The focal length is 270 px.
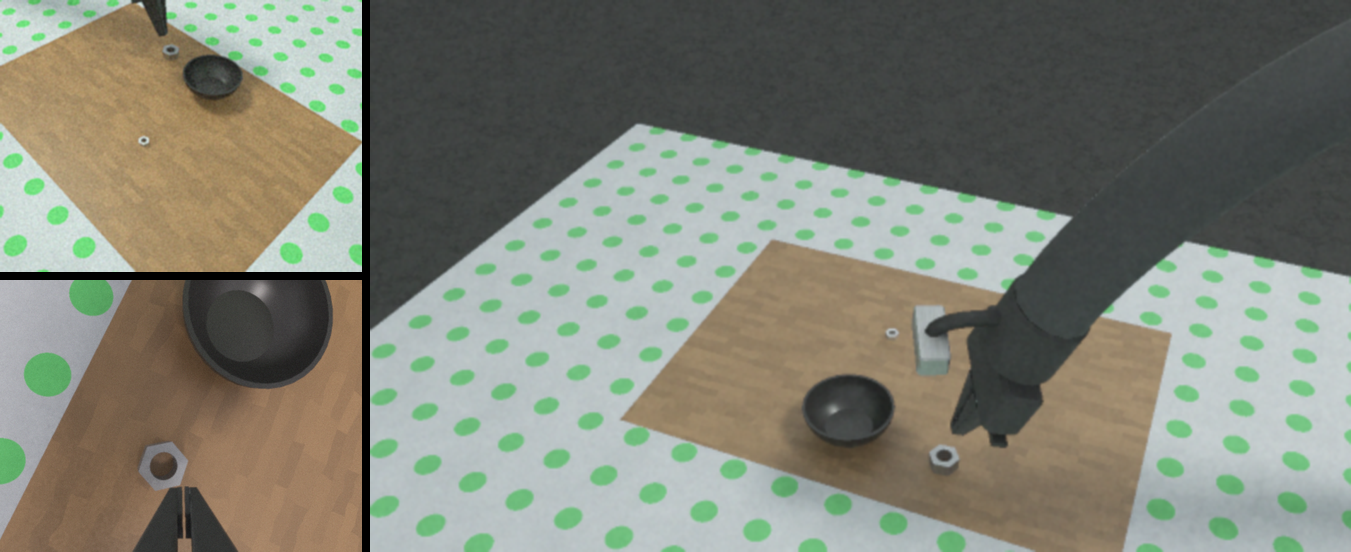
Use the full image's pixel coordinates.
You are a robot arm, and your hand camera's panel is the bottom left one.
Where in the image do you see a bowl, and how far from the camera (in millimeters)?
(259, 327), 183 millimeters

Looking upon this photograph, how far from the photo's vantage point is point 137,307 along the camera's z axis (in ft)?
0.559

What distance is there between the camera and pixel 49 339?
0.521 feet

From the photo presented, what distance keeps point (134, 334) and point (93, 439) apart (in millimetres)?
69

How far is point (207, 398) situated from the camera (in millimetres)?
178

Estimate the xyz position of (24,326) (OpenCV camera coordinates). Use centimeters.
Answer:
(-9.1, -5.2, 15.6)

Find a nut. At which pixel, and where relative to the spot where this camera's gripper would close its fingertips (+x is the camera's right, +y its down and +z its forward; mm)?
[169, 477], offset (-8, -2, 31)

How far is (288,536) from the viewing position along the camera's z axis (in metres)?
0.187

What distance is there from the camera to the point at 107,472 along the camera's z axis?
16.3cm

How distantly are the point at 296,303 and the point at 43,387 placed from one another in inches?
6.57

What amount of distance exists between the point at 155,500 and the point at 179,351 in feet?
0.313

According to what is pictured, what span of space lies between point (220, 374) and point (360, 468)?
0.137m

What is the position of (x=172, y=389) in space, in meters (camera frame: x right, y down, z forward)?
(-0.006, -0.017, 0.173)

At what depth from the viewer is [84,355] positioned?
163mm

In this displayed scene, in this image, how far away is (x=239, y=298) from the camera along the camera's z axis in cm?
18.1

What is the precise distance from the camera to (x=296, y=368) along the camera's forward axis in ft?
0.541
